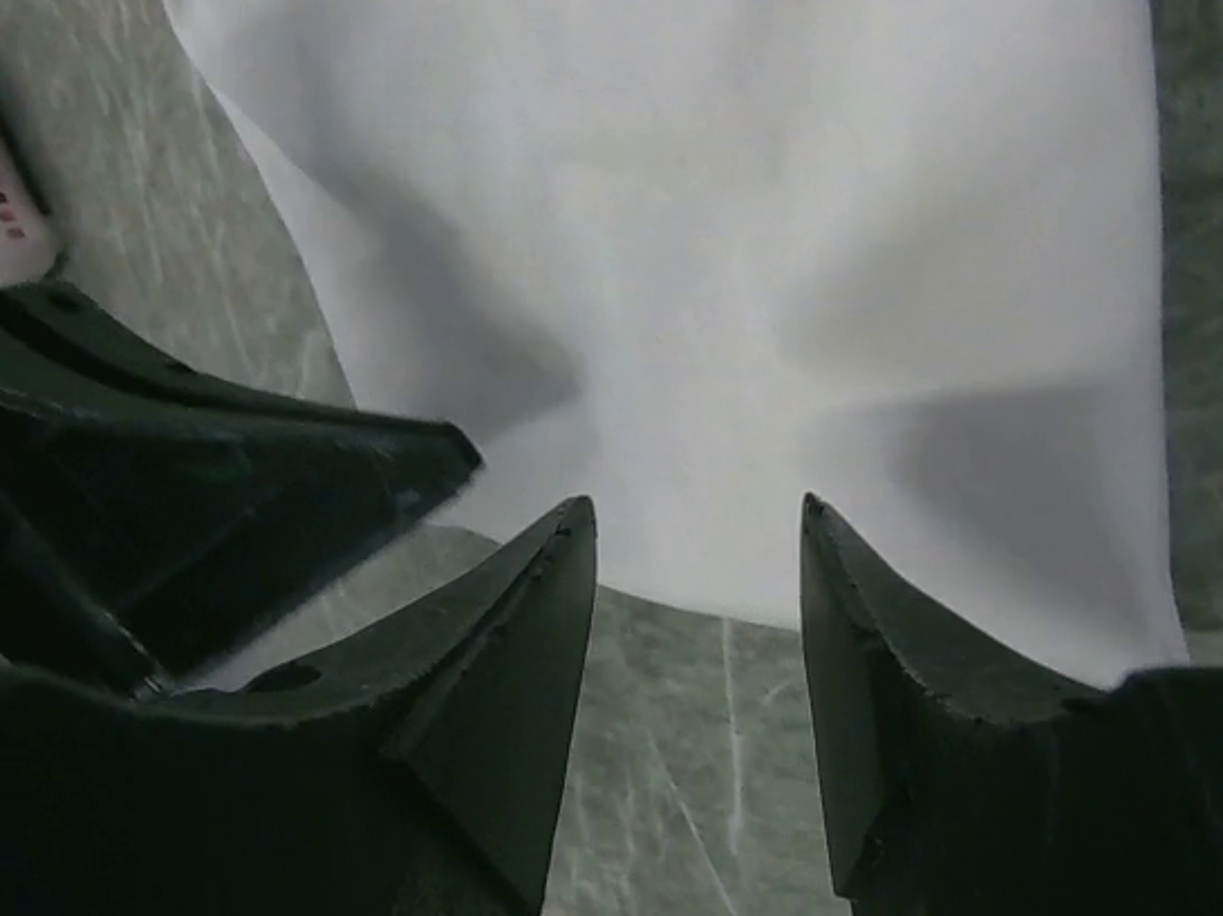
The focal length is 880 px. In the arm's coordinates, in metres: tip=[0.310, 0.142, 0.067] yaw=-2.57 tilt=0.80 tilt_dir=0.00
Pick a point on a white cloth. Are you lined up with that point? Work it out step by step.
White cloth: pixel (735, 193)
Going straight down, the gripper lands at: (839, 430)
Gap right in the image ≈ -0.023 m
Gap up in the image ≈ 0.045 m
Image right, in the arm's axes = (cos(yaw), sin(yaw)) = (cos(-2.57), sin(-2.57)) = (-0.841, -0.541)
Image up, in the arm's axes = (-sin(yaw), cos(yaw)) = (0.541, -0.841)
Move = gap right · image right + gap up · image up = -0.023 · (-0.841, -0.541) + 0.045 · (0.541, -0.841) = (0.044, -0.025) m
Target = tip + move = (0.310, 0.142) + (0.044, -0.025) = (0.354, 0.117) m
Length of the move = √(0.044² + (-0.025)²) = 0.051 m
Lined up (within 0.02 m)? 0.051 ≥ 0.02, so no
